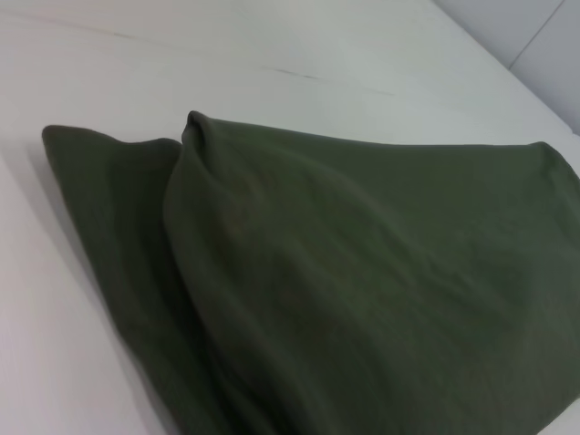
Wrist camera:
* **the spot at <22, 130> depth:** 26.9 centimeters.
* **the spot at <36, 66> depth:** 31.3 centimeters.
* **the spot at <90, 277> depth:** 22.7 centimeters.
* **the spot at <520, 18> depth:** 101.0 centimeters.
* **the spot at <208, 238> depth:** 24.6 centimeters.
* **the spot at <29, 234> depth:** 22.7 centimeters.
